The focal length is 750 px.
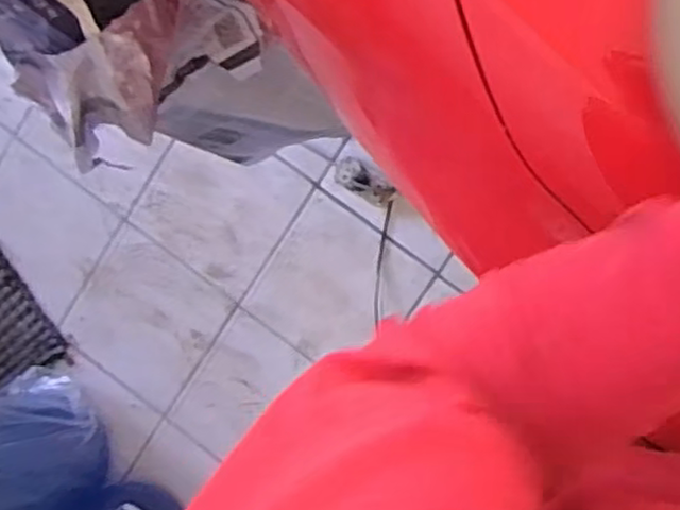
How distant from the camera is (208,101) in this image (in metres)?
0.940

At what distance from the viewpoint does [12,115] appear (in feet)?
5.436

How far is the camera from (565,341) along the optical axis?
0.911ft

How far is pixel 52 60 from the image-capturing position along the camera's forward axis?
0.692m

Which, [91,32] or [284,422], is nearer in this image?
[284,422]

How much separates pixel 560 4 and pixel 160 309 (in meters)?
1.388

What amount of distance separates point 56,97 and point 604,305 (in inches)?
24.68

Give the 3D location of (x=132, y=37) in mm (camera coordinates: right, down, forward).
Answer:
(-175, -190, 696)

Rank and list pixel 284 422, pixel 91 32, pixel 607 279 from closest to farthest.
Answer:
pixel 607 279 < pixel 284 422 < pixel 91 32

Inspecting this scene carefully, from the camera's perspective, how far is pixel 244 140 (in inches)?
43.38

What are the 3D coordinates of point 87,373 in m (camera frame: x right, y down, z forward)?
(-0.496, 0.240, 1.656)

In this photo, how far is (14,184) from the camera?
1.676 metres

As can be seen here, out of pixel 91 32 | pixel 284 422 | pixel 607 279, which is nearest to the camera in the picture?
pixel 607 279

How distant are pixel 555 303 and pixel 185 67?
67.4 cm

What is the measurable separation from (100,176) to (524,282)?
1421mm

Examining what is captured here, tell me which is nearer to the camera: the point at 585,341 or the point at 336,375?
the point at 585,341

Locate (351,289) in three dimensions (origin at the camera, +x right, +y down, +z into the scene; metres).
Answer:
(0.031, 0.071, 1.568)

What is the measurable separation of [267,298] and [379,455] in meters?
1.311

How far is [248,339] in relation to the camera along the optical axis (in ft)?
5.210

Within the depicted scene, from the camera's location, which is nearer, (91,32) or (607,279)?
(607,279)

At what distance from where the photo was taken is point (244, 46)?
81.2 cm

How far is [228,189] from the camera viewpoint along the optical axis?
154.4 cm

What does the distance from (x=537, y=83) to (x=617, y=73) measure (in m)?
0.045
